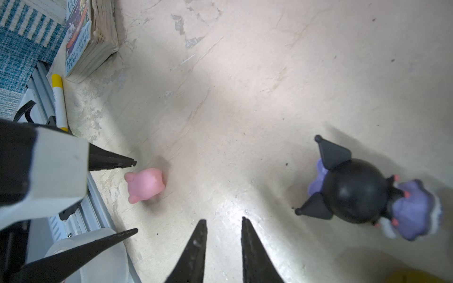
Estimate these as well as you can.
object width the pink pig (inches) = 1.6
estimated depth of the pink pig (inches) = 6.9
